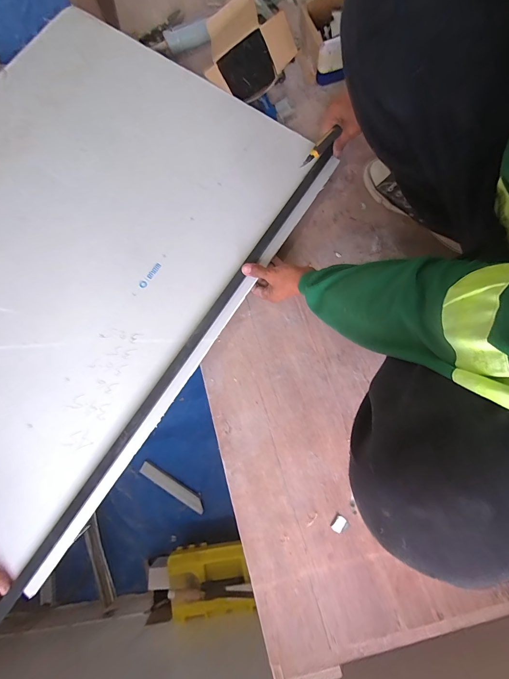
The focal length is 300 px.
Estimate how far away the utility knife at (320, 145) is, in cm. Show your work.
Edges: (302, 166), (341, 128)
Real size across the line of sight ~ 11.4 cm
Size in the image = sqrt((341 - 302)**2 + (166 - 128)**2) = 54 px
Depth = focal length * real size / size in the image = 300 * 11.4 / 54 = 63.3 cm
